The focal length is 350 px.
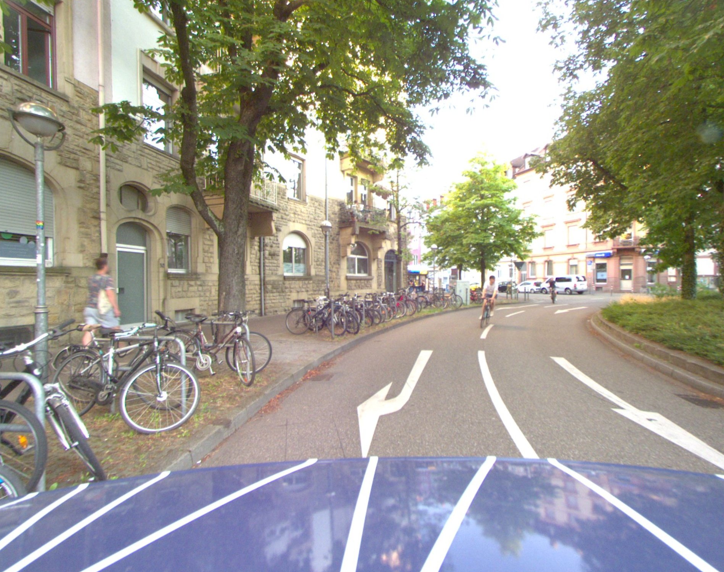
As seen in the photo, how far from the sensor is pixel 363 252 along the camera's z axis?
22.2 meters

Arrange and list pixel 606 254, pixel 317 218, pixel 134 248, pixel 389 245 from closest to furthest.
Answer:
pixel 134 248 < pixel 317 218 < pixel 389 245 < pixel 606 254

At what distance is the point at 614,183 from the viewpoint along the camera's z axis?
434 inches

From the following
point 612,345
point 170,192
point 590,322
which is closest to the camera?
point 170,192

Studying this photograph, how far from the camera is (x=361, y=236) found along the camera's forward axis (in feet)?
65.2

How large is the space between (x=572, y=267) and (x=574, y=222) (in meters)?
5.19

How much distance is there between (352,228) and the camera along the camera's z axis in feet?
59.7

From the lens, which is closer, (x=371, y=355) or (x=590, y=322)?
(x=371, y=355)

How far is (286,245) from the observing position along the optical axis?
50.9 feet

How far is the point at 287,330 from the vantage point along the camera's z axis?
11237 mm

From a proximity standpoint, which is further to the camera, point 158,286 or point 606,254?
point 606,254

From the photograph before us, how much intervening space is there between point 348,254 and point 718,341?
14.6 metres

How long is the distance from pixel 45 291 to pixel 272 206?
7641 mm

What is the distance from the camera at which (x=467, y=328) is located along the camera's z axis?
11.8m

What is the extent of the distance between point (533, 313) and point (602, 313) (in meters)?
4.85

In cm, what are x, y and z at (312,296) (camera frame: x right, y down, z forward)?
(-238, 48, 1661)

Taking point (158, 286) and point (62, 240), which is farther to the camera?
point (158, 286)

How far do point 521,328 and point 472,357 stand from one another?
5.25 m

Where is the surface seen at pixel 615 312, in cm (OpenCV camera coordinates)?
(841, 88, 1120)

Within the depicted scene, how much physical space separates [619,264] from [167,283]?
39660 mm

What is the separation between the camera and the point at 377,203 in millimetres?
21082

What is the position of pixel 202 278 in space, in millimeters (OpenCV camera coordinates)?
(-5137, -246, 11362)

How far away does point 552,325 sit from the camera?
1251 centimetres
